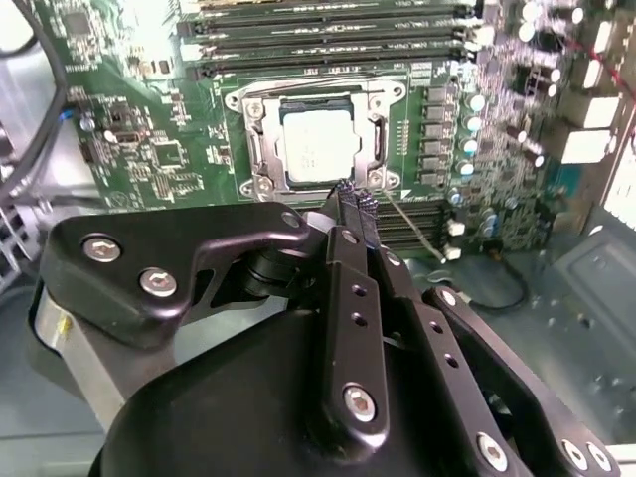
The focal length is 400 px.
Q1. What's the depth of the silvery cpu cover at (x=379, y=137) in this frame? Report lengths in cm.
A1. 23.6

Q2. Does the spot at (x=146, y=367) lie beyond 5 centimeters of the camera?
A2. yes

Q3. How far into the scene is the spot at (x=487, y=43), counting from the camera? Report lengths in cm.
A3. 19.7

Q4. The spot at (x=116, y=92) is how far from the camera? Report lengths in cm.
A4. 22.1

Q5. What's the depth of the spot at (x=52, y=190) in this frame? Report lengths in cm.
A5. 26.8

